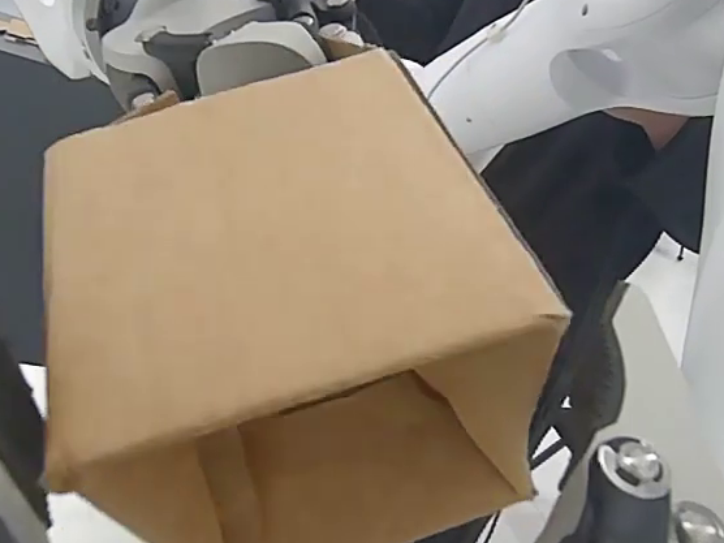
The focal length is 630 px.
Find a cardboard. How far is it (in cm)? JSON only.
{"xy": [305, 335], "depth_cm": 8.9}
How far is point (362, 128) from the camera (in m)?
0.11
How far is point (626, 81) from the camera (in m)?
0.38
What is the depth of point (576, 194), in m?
0.66
